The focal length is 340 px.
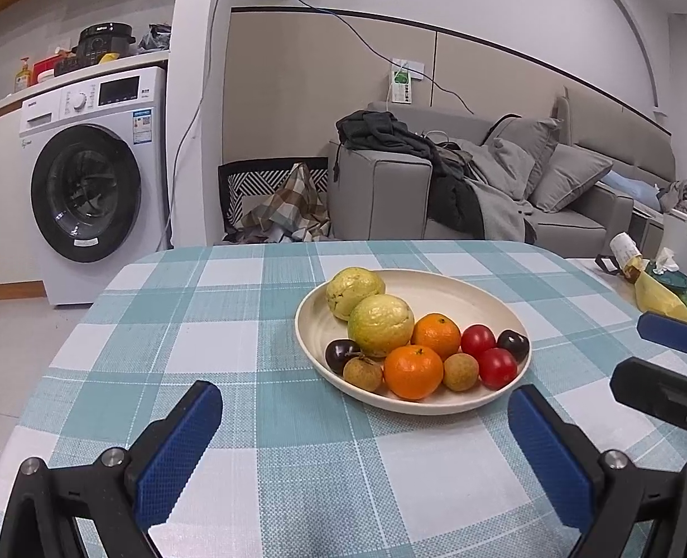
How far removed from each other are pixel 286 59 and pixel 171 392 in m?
1.593

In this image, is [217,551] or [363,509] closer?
[217,551]

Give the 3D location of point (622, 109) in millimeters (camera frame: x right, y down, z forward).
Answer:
(2066, -1305, 1694)

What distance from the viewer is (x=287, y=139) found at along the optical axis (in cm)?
153.8

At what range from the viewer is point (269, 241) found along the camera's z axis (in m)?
1.532

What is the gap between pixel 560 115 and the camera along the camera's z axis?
166.4 cm

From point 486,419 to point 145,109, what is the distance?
1159 mm

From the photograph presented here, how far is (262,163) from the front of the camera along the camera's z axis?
1.519 metres

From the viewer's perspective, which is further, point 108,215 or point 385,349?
point 108,215

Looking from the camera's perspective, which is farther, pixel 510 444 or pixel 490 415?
pixel 490 415

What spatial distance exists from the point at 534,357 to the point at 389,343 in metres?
0.147

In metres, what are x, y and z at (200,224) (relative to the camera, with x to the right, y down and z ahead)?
(-0.500, -0.191, 1.114)

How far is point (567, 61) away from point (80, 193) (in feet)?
9.171

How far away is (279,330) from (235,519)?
0.592 ft

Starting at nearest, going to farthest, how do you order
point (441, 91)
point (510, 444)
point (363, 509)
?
point (363, 509)
point (510, 444)
point (441, 91)

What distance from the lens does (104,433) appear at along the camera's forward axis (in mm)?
175

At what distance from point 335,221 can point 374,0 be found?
46.05 inches

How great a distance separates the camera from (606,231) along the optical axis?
4.085 feet

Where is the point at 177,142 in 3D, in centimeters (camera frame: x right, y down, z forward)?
(-54.6, -44.4, 96.6)

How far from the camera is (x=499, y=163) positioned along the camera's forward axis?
4.083 ft

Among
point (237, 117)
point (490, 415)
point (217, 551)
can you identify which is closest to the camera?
point (217, 551)

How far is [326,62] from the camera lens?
1.397 metres

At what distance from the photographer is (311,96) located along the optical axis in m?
1.464
